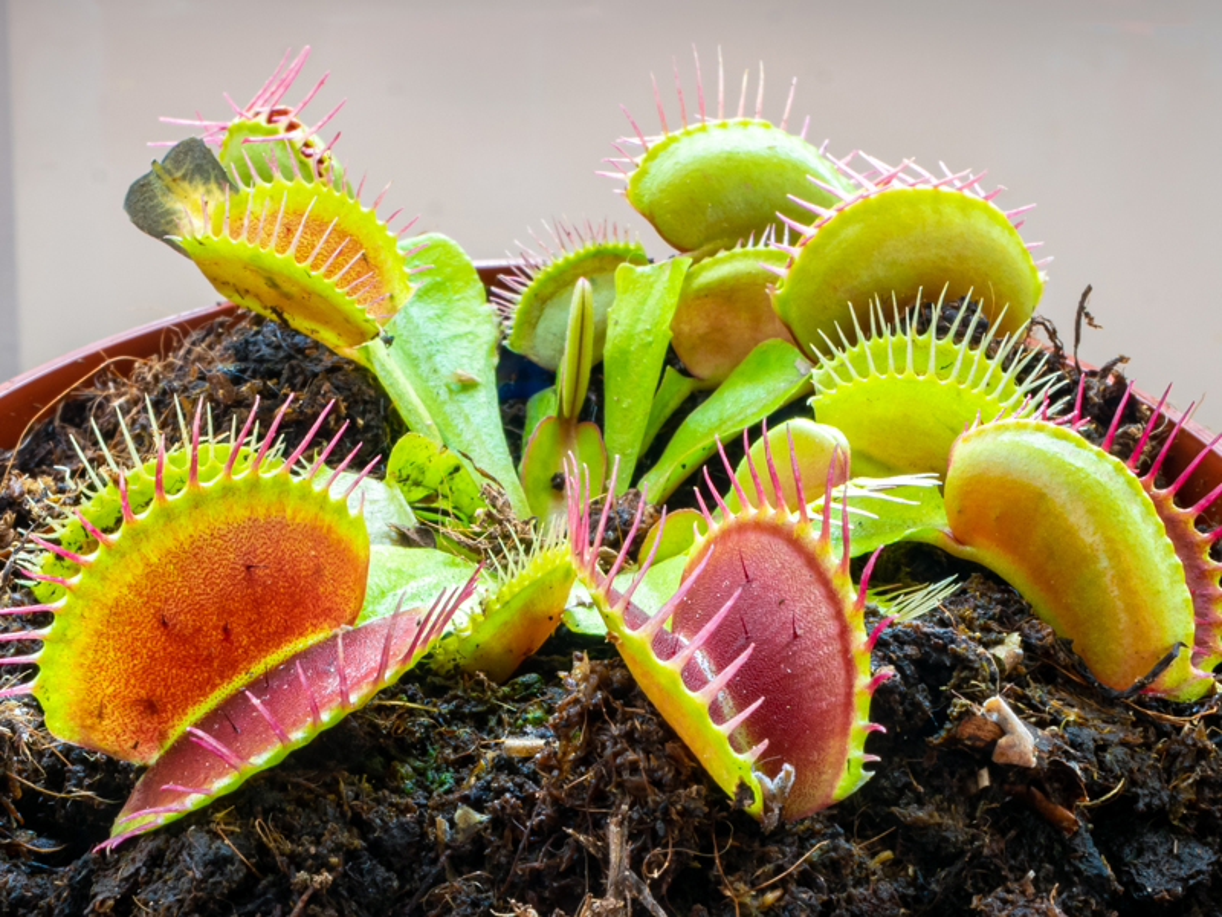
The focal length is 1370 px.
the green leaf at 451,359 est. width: 1.3 centimeters
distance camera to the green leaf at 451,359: 14.9 centimeters
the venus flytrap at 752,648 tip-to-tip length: 2.9 centimeters
